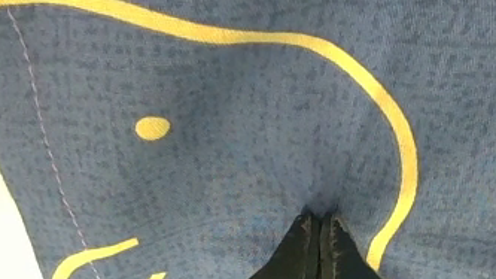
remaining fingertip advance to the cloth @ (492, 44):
13 mm
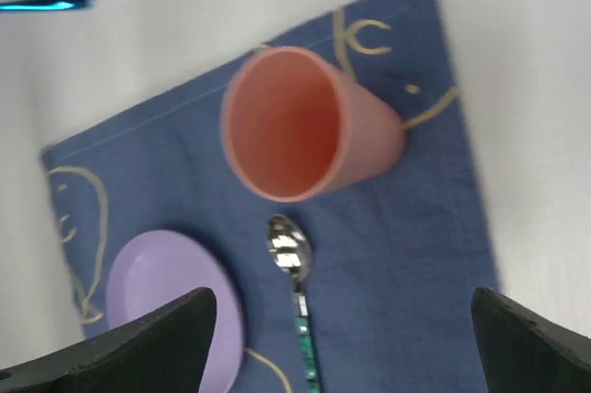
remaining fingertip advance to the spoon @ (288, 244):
167 mm
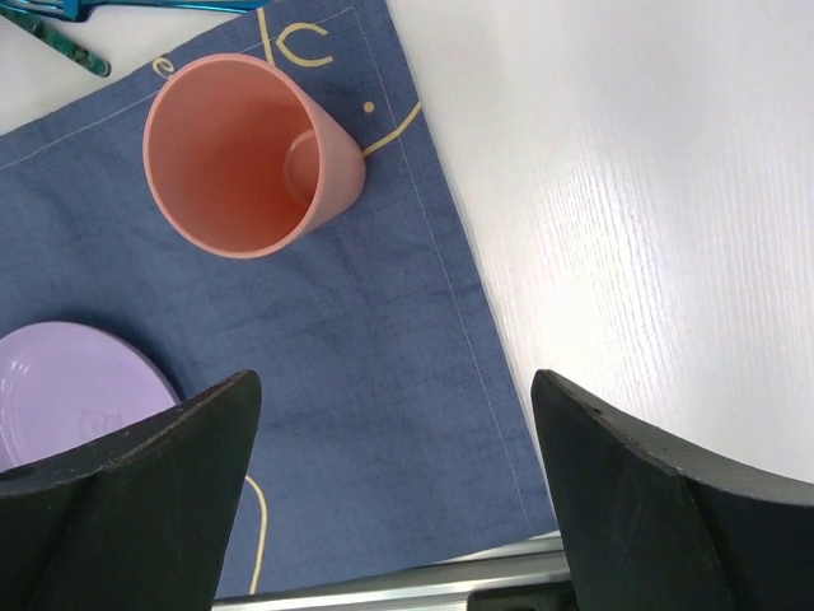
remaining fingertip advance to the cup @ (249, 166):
179 mm
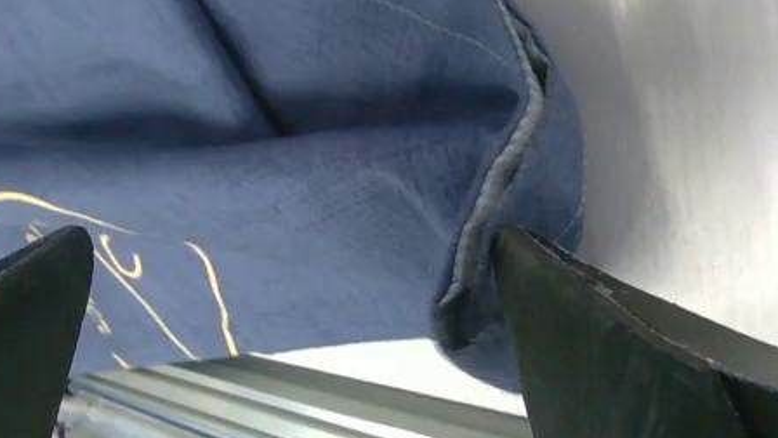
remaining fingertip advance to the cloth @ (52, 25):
133 mm
